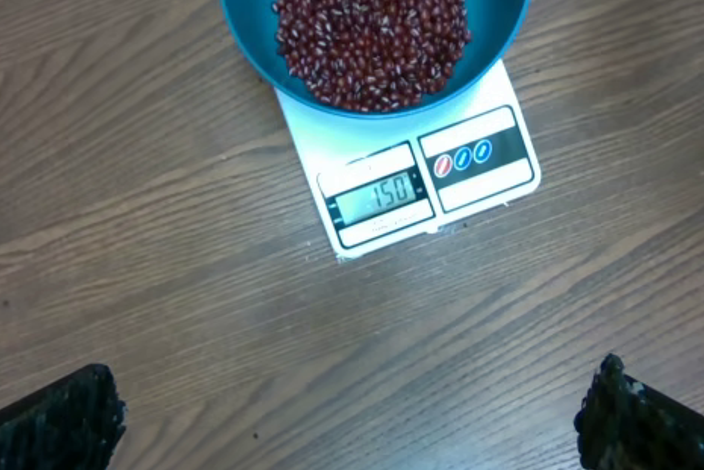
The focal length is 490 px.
Question: Along the line the hand is pointing, how far ahead of the fingertips does the display at 386,194 lie?
Answer: 24.2 centimetres

Question: What is the forward (approach-axis) distance from the jaw tips to the white kitchen scale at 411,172?
Answer: 24.6 centimetres

Question: teleop check: sideways distance from claw to the display at 386,194?
Answer: Right by 1.8 centimetres

